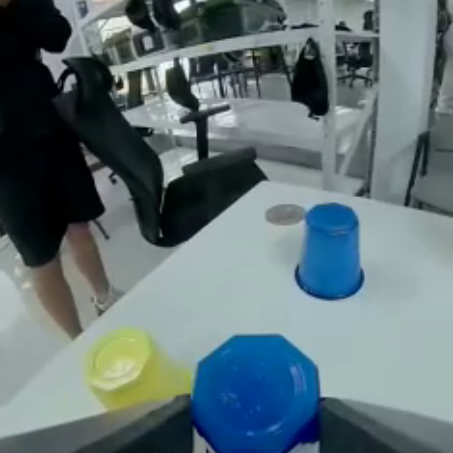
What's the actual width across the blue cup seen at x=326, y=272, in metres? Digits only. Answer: 0.052
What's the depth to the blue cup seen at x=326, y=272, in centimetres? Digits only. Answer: 26.6
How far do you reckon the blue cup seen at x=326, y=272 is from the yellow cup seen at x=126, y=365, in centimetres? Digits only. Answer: 18.5
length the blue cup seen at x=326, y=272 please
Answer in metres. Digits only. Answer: 0.089
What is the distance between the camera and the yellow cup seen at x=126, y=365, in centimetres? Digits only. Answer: 15.9
